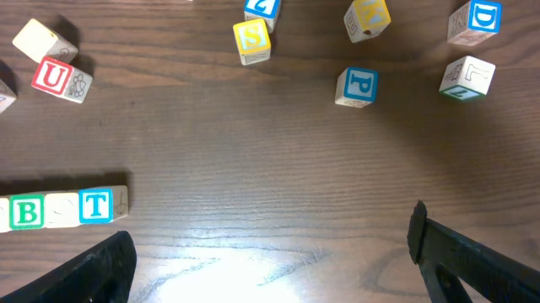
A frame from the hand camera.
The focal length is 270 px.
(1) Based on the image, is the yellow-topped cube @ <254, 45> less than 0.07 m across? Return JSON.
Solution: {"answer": true}
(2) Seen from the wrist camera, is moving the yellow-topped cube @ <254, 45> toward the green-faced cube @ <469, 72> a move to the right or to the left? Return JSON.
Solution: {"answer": "right"}
